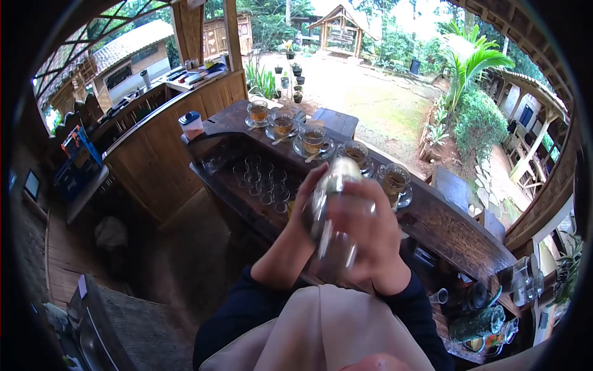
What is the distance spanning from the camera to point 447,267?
1.643 ft

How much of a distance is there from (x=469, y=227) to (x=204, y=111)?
1745mm

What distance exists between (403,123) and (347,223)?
3826 millimetres

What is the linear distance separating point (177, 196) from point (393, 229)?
67.15 inches

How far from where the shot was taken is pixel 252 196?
2.207 ft

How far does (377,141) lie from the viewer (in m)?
2.76

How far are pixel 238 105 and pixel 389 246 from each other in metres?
0.88

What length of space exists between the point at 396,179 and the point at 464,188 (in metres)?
0.92

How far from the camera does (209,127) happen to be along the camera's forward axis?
708mm

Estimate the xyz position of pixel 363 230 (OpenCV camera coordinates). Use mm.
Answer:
(56, 33, 157)

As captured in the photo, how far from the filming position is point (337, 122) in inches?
48.07

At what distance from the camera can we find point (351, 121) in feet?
4.09

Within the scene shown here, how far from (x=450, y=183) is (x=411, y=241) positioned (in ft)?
2.38

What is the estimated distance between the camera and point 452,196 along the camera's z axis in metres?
0.87

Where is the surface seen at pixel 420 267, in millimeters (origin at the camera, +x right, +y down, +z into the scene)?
(421, 259, 523)

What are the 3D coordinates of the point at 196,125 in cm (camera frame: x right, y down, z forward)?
(-40.9, -26.6, 64.0)

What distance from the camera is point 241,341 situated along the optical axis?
0.17 meters

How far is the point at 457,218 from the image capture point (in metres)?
0.48
